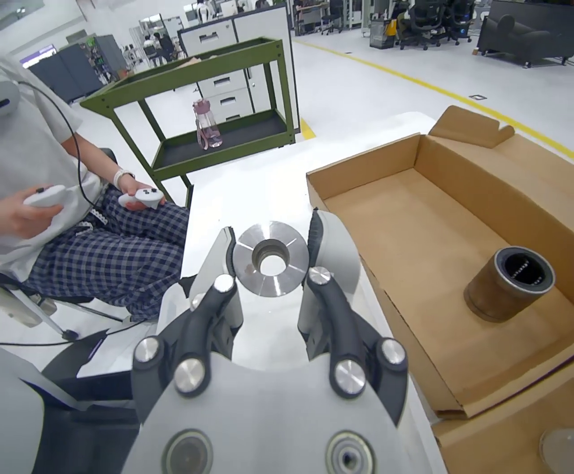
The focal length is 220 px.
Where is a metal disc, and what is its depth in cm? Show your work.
Position in the image: (262, 241)
Endpoints: (234, 266), (308, 252)
Size in the image = sqrt((308 - 234)^2 + (266 - 252)^2) = 75 px
Real size ≈ 3.7 cm
Depth = focal length * real size / size in the image = 220 * 3.7 / 75 = 10.9 cm
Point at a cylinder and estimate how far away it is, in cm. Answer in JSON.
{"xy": [497, 280], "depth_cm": 17.9}
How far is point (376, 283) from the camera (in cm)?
21.3
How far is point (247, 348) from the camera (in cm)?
25.8
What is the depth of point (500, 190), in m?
0.249
